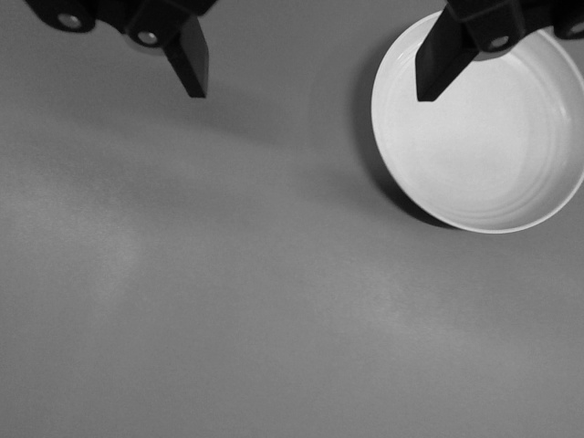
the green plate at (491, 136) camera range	32.1 cm.
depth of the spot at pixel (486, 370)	30.2 cm.
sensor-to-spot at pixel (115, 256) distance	28.5 cm.
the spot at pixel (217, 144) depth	30.3 cm.
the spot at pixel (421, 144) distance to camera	31.2 cm.
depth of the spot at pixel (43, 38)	29.9 cm.
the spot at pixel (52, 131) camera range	29.2 cm.
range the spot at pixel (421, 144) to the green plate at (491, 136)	6.9 cm.
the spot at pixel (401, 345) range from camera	29.8 cm.
